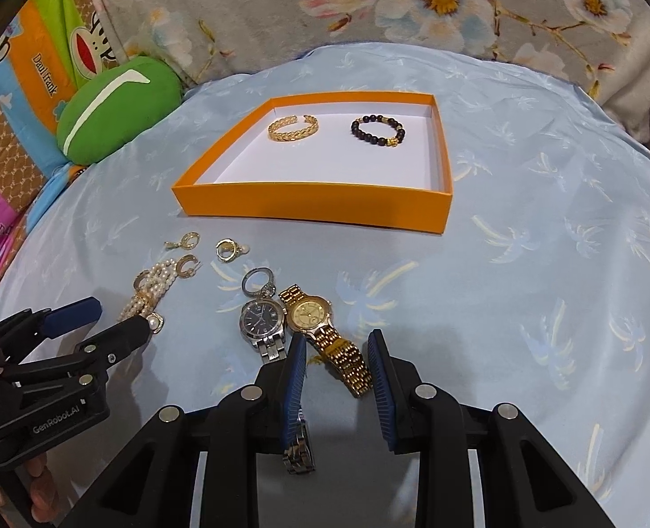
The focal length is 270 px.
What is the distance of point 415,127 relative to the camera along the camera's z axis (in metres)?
0.264

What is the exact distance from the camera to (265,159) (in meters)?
0.258

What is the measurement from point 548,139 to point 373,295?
11.71 inches

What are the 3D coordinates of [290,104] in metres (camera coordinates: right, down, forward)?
(-0.047, -0.207, 0.314)

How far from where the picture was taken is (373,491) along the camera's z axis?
0.083m

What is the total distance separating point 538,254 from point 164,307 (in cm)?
24.9

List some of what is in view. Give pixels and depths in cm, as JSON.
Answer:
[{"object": "gold metal watch", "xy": [322, 333], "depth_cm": 12.8}]

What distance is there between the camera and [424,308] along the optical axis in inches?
5.28

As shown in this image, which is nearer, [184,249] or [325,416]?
[325,416]

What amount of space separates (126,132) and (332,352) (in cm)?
66.1

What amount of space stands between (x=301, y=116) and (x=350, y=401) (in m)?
0.330

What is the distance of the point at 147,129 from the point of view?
1.501 ft

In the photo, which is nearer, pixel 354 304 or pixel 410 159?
pixel 354 304

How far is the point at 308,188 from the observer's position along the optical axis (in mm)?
164

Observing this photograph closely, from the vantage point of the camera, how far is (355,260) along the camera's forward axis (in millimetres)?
160

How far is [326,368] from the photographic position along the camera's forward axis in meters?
0.122

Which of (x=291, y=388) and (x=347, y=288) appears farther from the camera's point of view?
(x=347, y=288)

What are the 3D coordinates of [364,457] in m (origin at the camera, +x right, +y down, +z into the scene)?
(0.016, 0.080, 0.093)
